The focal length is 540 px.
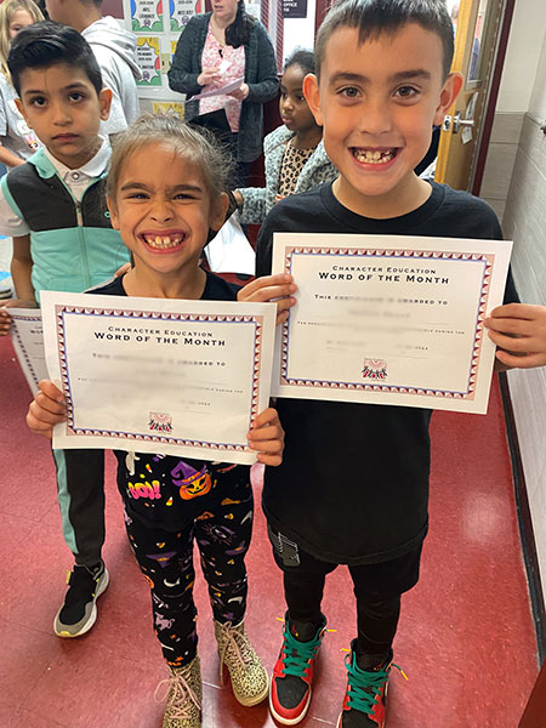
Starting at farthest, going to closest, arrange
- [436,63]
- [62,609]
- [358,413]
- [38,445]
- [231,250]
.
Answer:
[231,250]
[38,445]
[62,609]
[358,413]
[436,63]

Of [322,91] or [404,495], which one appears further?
[404,495]

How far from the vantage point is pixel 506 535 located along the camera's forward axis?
162 cm

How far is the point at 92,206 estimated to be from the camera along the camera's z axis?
3.74ft

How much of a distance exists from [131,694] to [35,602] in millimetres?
386

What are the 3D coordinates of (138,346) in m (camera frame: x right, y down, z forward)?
(-0.20, -0.03, 0.80)

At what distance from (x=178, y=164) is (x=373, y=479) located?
0.58m

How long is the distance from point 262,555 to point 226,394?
0.91m

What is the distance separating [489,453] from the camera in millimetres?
2006

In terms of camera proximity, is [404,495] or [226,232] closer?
[404,495]

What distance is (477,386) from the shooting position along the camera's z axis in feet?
2.48

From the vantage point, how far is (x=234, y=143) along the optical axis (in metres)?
3.31

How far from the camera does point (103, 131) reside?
149 cm

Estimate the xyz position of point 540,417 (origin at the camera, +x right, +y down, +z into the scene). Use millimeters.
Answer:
(857, 173, 1737)

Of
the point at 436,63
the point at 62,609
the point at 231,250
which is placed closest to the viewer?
the point at 436,63

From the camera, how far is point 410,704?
3.90ft

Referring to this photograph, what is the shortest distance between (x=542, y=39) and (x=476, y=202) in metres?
3.20

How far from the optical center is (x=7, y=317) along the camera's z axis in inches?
39.4

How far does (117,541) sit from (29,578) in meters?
0.24

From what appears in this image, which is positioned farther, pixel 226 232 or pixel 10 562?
pixel 226 232

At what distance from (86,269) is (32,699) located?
37.2 inches

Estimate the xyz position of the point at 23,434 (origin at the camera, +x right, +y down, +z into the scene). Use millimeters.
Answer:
(-943, 268, 2053)

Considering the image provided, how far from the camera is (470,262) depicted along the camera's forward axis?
2.31 feet
